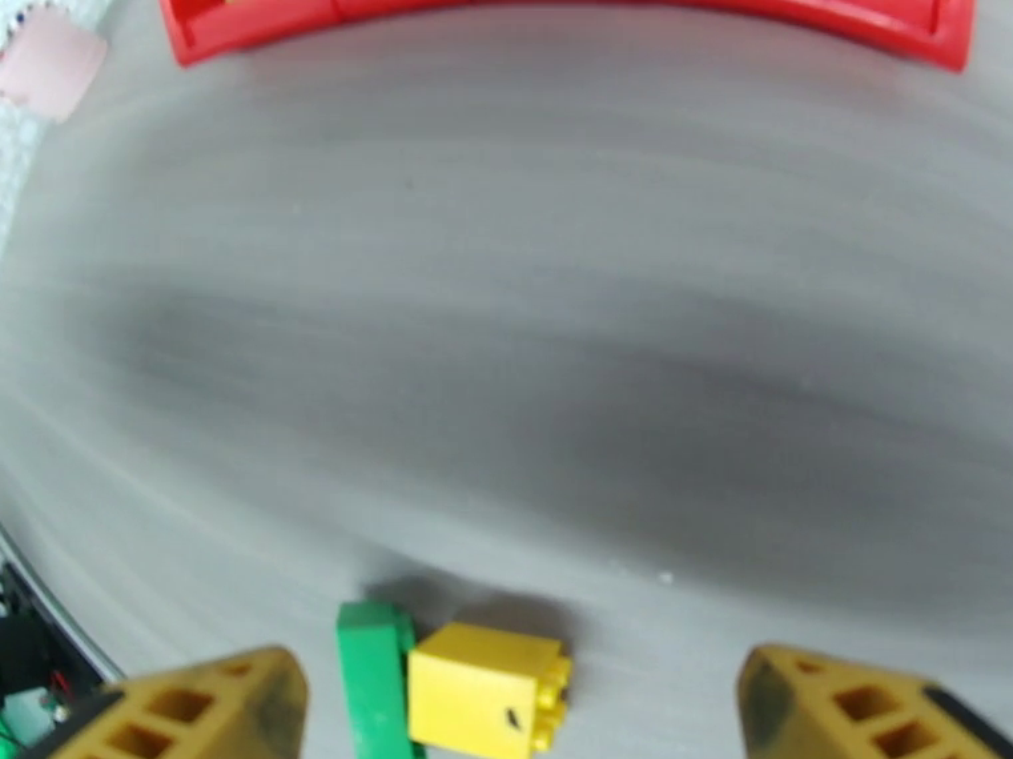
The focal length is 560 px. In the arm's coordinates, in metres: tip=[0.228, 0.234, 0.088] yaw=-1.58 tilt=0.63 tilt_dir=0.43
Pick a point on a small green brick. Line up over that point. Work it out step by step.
Small green brick: at (374, 630)
Spot straight below the gripper: (610, 588)
Error right in the image ≈ -0.065 m
Error up in the image ≈ -0.012 m
Image right, in the arm's axes = (cos(yaw), sin(yaw)) = (cos(-1.58), sin(-1.58)) = (-0.009, -1.000)
Image up, in the arm's axes = (-sin(yaw), cos(yaw)) = (1.000, -0.009)
Move = error right × image right + error up × image up = -0.065 × (-0.009, -1.000) + (-0.012) × (1.000, -0.009) = (-0.011, 0.065) m
New position = tip + move = (0.228, 0.234) + (-0.011, 0.065) = (0.217, 0.299) m
Length of the move = √((-0.011)² + 0.065²) = 0.066 m
Lined up before moving (within 0.02 m)? 0.066 ≥ 0.02, so no
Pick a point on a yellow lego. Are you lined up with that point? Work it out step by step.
Yellow lego: at (486, 695)
Spot straight below the gripper: (610, 588)
Error right in the image ≈ -0.030 m
Error up in the image ≈ -0.026 m
Image right, in the arm's axes = (cos(yaw), sin(yaw)) = (cos(-1.58), sin(-1.58)) = (-0.009, -1.000)
Image up, in the arm's axes = (-sin(yaw), cos(yaw)) = (1.000, -0.009)
Move = error right × image right + error up × image up = -0.030 × (-0.009, -1.000) + (-0.026) × (1.000, -0.009) = (-0.026, 0.030) m
New position = tip + move = (0.228, 0.234) + (-0.026, 0.030) = (0.202, 0.264) m
Length of the move = √((-0.026)² + 0.030²) = 0.040 m
Lined up (within 0.02 m)? 0.040 ≥ 0.02, so no
